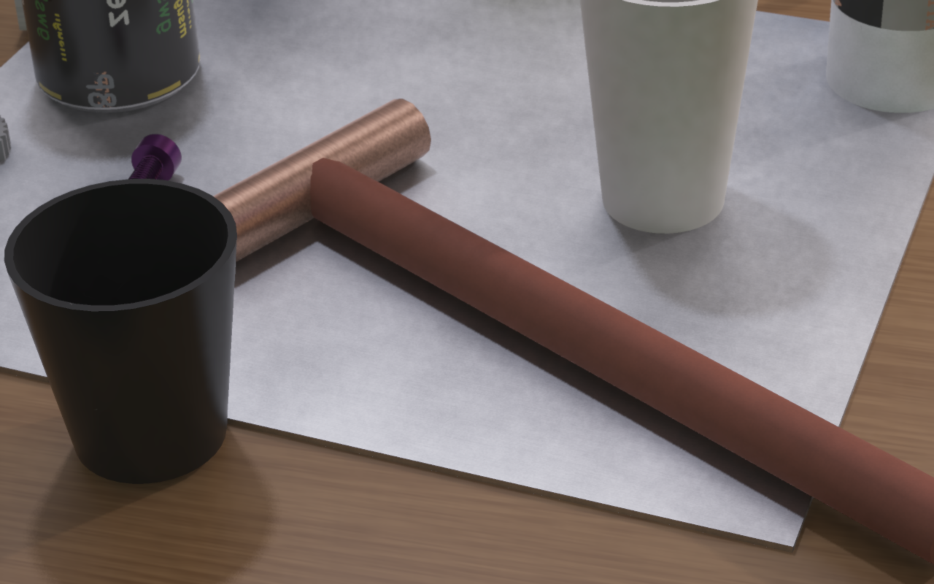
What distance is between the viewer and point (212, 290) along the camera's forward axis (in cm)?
70.1

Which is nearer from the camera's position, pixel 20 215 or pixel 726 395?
pixel 726 395

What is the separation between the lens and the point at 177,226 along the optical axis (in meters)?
0.75

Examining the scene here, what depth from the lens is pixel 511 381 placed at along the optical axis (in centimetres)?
78.0

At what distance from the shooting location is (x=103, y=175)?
0.90 m

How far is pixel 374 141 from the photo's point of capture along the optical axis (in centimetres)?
87.3

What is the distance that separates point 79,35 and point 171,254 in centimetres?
19.9

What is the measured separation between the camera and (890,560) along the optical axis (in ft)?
2.30

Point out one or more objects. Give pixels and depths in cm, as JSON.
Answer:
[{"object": "cup", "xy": [137, 355], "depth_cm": 69.8}]

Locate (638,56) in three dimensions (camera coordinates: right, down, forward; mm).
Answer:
(64, -88, 800)

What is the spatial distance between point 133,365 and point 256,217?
0.15 m

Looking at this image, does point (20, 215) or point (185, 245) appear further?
point (20, 215)

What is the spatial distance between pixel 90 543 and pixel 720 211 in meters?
0.29

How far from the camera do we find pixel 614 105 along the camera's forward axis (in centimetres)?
82.3

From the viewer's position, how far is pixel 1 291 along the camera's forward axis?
836 millimetres

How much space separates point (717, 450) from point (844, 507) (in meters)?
0.06

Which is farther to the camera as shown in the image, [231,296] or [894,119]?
[894,119]

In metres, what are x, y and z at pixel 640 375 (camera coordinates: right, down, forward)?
(0.061, 0.029, 0.751)
